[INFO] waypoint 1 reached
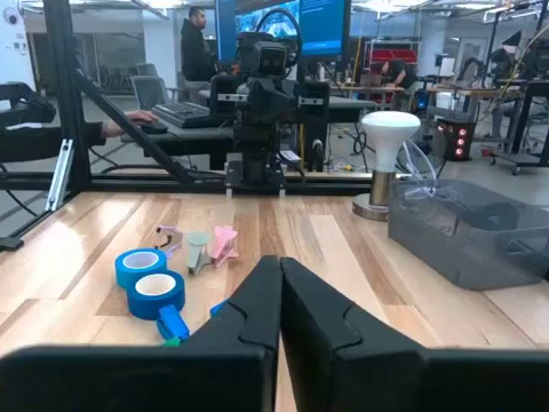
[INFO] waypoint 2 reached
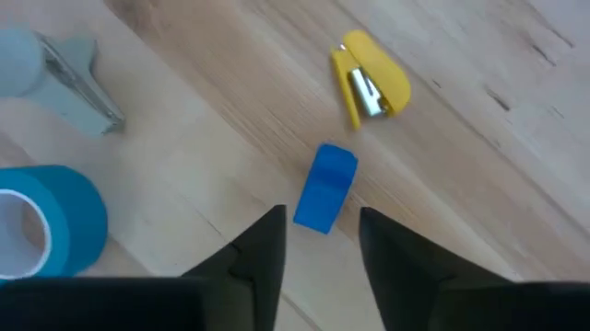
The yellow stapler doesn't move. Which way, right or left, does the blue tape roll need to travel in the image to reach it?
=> right
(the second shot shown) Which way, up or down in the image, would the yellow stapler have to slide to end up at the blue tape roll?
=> down
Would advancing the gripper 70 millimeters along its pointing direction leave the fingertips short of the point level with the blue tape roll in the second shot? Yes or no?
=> no
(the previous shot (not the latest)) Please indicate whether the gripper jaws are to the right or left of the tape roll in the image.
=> right
